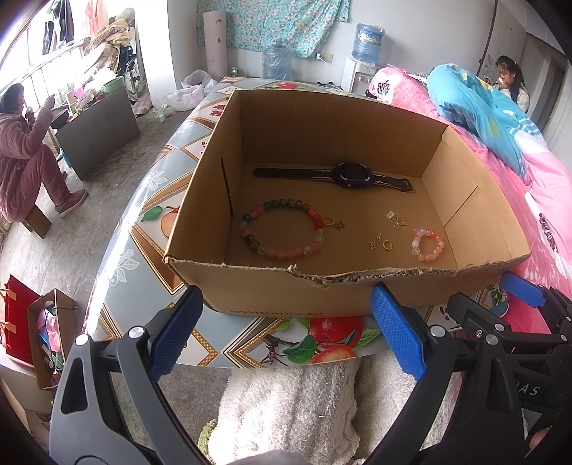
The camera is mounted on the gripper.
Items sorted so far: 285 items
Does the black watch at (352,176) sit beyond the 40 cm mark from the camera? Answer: no
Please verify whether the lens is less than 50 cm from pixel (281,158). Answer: yes
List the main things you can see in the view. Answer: cardboard box, watch, beaded bracelets, small jewellery, table, towel, water bottles, people, black and blue gripper
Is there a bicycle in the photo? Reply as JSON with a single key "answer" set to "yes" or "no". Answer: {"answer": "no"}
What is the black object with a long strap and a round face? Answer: a wristwatch
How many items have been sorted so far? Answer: 285 items
